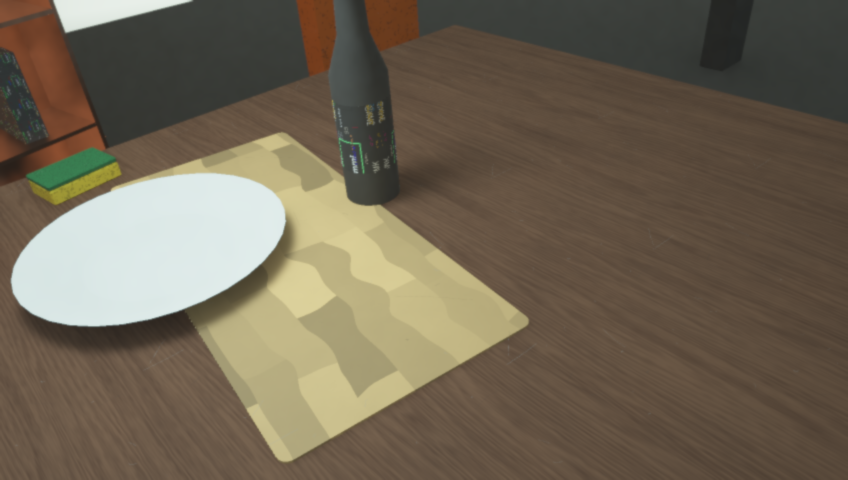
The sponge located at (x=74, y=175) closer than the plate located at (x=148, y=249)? No.
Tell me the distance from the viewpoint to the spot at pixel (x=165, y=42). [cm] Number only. 409.5
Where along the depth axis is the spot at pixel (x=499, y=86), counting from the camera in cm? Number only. 96.2
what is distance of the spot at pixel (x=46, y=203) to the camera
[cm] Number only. 76.2
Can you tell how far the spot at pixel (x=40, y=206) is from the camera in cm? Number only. 75.8
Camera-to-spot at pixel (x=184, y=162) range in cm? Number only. 82.6
